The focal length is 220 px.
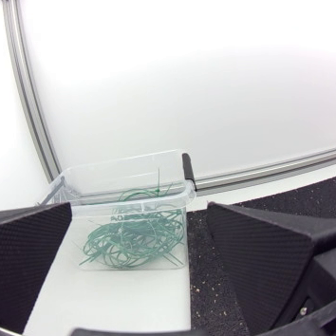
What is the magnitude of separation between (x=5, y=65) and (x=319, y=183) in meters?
0.900

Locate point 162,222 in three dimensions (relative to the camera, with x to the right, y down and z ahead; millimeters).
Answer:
(-6, 81, 314)

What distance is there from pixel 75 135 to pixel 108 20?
33.6cm

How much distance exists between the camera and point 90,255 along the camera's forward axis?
0.377 metres

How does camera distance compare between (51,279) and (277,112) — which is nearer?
(51,279)

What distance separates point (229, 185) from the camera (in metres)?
0.588

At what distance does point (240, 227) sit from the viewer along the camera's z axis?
0.070 m

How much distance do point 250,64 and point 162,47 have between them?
236mm

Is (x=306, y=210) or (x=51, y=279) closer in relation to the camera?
(x=51, y=279)

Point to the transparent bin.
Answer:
(92, 182)

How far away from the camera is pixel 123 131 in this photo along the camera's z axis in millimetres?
568

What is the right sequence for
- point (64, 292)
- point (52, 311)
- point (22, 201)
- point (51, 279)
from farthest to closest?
point (22, 201), point (51, 279), point (64, 292), point (52, 311)

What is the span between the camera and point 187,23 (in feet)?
1.472

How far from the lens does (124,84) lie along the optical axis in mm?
515

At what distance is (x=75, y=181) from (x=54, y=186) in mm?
72

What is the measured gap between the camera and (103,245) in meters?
0.355

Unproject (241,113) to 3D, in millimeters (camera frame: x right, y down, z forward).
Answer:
(202, -143, 548)

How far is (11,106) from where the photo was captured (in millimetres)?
430
